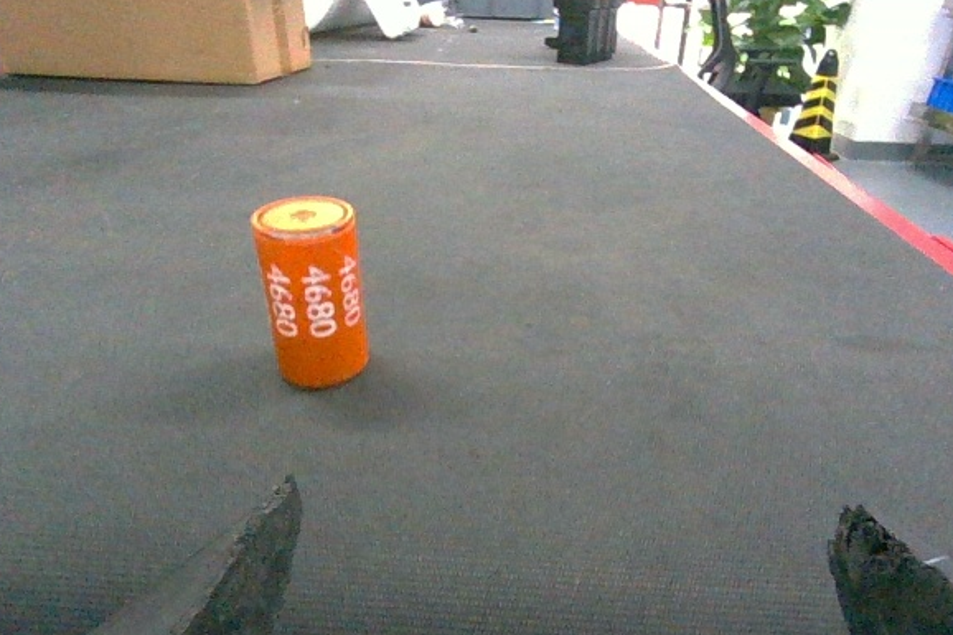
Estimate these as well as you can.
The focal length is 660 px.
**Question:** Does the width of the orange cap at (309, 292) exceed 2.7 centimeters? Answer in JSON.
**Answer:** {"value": true}

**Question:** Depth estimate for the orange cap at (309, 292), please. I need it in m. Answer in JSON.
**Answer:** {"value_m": 0.310}

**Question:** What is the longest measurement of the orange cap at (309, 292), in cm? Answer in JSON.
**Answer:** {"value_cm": 9.5}

